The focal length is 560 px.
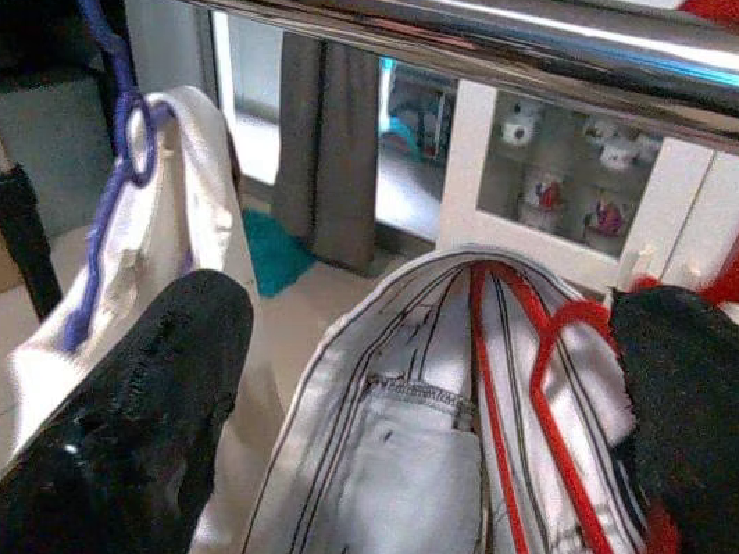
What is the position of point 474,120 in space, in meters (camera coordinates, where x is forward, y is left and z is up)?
(0.838, -0.160, 0.239)

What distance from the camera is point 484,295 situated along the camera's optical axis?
221 mm

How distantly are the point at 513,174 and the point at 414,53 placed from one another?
2.599ft

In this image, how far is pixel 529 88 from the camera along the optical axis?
12.5cm

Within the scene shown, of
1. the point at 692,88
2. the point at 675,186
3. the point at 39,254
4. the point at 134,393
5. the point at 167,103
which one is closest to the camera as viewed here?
the point at 134,393

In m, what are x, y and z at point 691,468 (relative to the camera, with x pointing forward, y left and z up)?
(0.074, -0.044, -0.026)

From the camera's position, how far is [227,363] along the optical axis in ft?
0.290

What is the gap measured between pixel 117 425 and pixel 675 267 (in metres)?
0.823

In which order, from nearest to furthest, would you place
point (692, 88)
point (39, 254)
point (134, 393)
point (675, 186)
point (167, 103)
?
point (134, 393) < point (692, 88) < point (167, 103) < point (39, 254) < point (675, 186)

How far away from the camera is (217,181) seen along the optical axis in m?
0.314

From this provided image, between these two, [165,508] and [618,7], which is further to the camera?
[618,7]

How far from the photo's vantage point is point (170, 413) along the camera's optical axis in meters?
0.070

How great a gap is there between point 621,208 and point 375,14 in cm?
79.7

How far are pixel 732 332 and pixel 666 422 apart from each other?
0.016 m

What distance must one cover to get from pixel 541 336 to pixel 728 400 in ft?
0.354

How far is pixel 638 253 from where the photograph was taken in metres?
0.770

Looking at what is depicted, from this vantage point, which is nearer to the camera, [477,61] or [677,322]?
[677,322]

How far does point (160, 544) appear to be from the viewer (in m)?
0.068

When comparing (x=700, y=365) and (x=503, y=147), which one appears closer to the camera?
(x=700, y=365)

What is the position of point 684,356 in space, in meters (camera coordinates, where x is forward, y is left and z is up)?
(0.080, -0.046, -0.012)

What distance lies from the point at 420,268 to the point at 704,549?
0.143 meters

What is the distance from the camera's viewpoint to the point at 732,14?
98mm

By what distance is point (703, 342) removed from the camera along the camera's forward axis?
0.077 metres
